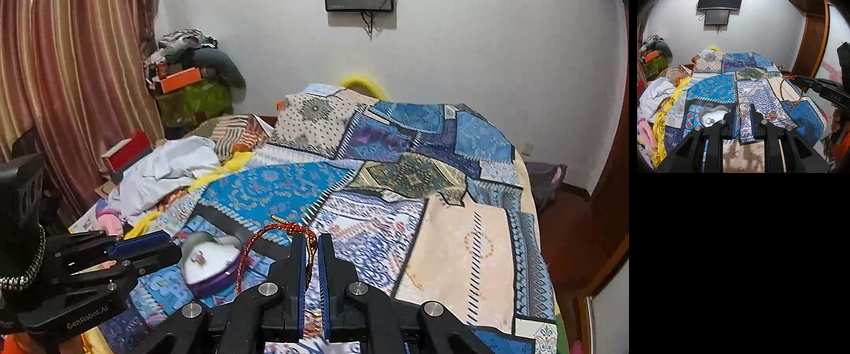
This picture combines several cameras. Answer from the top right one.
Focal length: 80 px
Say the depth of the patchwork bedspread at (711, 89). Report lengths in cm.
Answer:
I'd estimate 35.2 centimeters.
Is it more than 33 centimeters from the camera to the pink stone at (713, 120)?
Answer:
no
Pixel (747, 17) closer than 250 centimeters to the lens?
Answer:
yes
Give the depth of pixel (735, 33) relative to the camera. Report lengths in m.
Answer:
Around 1.256 meters.
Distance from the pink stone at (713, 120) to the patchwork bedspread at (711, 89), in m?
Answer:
They're about 0.173 meters apart.
